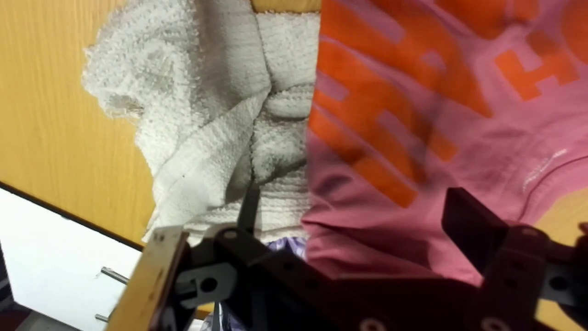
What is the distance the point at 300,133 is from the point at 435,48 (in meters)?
0.08

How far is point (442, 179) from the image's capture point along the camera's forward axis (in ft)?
0.57

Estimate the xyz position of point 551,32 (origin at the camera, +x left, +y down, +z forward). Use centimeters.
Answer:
(-11.1, -5.7, 14.5)

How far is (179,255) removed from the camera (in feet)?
0.33

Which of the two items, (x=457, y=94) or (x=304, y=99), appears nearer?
(x=457, y=94)

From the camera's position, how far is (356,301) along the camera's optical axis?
0.246ft

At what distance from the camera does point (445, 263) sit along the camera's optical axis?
180mm

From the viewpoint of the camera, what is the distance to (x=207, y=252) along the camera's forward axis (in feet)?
0.36

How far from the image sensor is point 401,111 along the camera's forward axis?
0.511ft

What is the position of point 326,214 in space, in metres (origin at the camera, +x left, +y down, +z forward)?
(-0.016, 0.024, 0.165)

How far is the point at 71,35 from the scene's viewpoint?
0.23m

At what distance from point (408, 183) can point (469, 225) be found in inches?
1.50

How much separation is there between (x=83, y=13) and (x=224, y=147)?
0.13m

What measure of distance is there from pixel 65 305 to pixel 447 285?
0.58 metres

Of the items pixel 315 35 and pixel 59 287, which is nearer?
pixel 315 35

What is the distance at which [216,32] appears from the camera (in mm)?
169

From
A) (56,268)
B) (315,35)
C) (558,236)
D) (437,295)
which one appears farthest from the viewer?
(56,268)

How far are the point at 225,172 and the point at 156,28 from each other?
0.08 m

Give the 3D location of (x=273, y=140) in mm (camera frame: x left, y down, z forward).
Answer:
(12, -14, 189)

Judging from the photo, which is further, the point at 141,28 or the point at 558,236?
the point at 558,236

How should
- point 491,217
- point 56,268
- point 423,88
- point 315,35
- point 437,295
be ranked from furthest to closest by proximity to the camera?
point 56,268 → point 315,35 → point 423,88 → point 491,217 → point 437,295

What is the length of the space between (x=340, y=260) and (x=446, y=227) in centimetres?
5.1

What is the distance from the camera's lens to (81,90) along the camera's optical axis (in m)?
0.25
